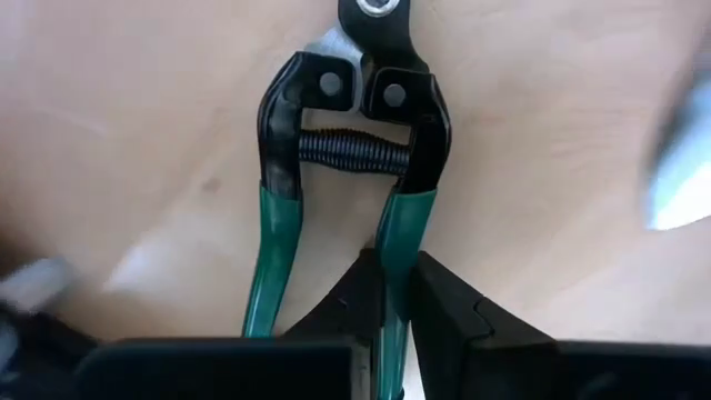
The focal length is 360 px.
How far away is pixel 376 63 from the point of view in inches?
3.31

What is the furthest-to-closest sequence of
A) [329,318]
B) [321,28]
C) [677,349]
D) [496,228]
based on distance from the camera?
[496,228]
[321,28]
[329,318]
[677,349]

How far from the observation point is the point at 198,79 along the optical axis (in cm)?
8.9

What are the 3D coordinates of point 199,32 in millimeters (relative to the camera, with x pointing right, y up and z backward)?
(-38, 41, -85)

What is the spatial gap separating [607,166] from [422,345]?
0.229 ft

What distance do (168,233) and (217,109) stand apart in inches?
1.63

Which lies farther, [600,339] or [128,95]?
[600,339]

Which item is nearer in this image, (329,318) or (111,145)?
(329,318)

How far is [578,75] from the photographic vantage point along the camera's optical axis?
0.088 m

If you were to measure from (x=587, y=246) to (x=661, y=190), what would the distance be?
0.080 feet

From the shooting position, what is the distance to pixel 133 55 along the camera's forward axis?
0.087 m

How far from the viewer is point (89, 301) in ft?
0.380

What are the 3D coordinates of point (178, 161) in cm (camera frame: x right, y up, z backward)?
(-4.9, 1.1, -9.8)

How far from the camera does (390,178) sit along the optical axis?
0.100 metres

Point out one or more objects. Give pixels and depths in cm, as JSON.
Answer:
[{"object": "coil spring", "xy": [353, 151], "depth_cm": 9.1}]

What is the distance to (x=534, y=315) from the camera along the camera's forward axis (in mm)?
118

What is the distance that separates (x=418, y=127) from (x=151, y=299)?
10.0 centimetres

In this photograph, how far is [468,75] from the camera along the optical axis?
89 millimetres
